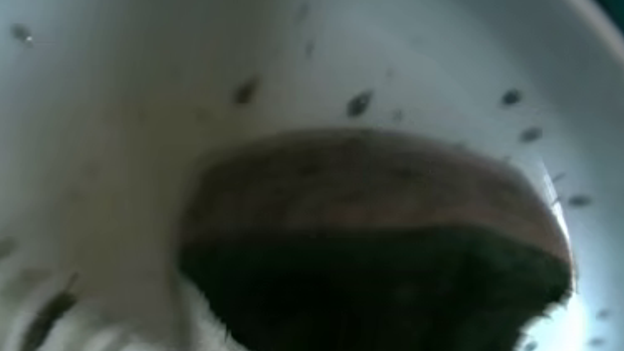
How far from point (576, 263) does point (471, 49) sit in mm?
46

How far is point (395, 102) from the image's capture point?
0.09m

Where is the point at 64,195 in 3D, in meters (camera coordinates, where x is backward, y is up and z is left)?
(-0.089, -0.003, 0.040)

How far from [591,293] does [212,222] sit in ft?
0.23

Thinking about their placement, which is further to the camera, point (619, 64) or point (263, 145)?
point (263, 145)

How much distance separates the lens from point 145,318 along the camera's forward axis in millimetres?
99

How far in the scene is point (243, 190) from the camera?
88 millimetres

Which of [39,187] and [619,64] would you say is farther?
[39,187]

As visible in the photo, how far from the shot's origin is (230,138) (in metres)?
0.09

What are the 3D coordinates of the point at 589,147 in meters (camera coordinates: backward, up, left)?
(-0.083, 0.004, -0.043)

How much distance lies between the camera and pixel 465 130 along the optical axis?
0.09 metres

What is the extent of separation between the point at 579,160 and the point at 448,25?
0.102ft

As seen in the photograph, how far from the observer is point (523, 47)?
7.6cm

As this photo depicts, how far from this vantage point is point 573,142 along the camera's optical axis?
0.08m

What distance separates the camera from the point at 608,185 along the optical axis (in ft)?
0.28

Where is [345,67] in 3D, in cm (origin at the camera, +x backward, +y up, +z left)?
(-8.4, 1.7, -0.5)

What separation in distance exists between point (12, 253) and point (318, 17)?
0.07 m

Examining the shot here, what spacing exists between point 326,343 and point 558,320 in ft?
0.19

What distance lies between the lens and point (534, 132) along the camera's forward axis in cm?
8.8
